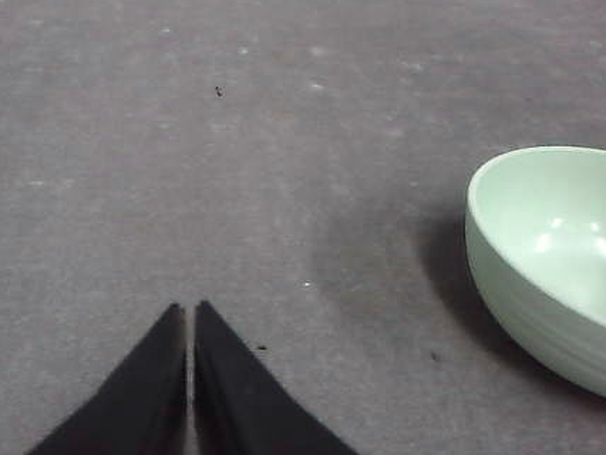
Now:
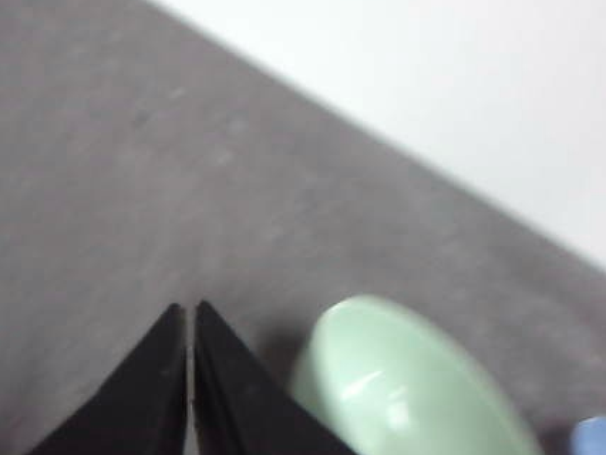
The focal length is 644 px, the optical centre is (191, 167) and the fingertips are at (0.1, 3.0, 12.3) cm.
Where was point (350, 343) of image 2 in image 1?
[516, 200]
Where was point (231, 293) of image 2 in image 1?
[374, 206]
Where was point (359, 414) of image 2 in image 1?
[561, 265]
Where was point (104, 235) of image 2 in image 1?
[223, 207]
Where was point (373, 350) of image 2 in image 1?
[546, 196]
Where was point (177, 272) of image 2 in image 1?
[310, 210]
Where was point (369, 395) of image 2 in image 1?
[564, 242]
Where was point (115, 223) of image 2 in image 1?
[230, 192]
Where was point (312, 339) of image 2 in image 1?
[466, 214]
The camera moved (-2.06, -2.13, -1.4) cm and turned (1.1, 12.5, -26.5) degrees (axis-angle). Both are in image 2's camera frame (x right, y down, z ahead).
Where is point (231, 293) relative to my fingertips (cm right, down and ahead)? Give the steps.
Match in image 1: (374, 206)
Lens distortion: small
Without the rotation = (374, 206) rotated by (-1.1, -12.5, 26.5) degrees = (196, 260)
Parallax in x = 196 - 231 = -35 px
Pixels from centre = 196 - 191 = 5 px
Depth = (focal length * move right - pixels from centre * move ahead) / parallax = (644 * (-2.06) - 5 * (-1.4)) / (-35) = (-1326.64 - (-7)) / (-35) = -1319.64 / (-35) = 37.7 cm
Right of the camera = (x - centre x) * depth / focal length = (231 - 191) * 37.7 / 644 = 2.3 cm
Down from the camera = (y - centre y) * depth / focal length = (293 - 167) * 37.7 / 644 = 7.4 cm
Offset = (right, down, depth) - fingertips = (2.3, 7.4, 37.7) - (0.1, 3.0, 12.3) = (2.2, 4.4, 25.4) cm
Between the fingers? no
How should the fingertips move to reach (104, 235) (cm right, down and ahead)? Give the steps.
Match in image 1: (223, 207)
Lens distortion: small
Without the rotation = (223, 207) rotated by (-1.1, -12.5, 26.5) degrees = (62, 198)
Parallax in x = 62 - 104 = -42 px
Pixels from centre = 62 - 191 = -129 px
Depth = (focal length * move right - pixels from centre * move ahead) / parallax = (644 * (-2.06) - (-129) * (-1.4)) / (-42) = (-1326.64 - 180.6) / (-42) = -1507.24 / (-42) = 35.9 cm
Right of the camera = (x - centre x) * depth / focal length = (104 - 191) * 35.9 / 644 = -4.8 cm
Down from the camera = (y - centre y) * depth / focal length = (235 - 167) * 35.9 / 644 = 3.8 cm
Offset = (right, down, depth) - fingertips = (-4.8, 3.8, 35.9) - (0.1, 3.0, 12.3) = (-4.9, 0.8, 23.6) cm
Between the fingers? no
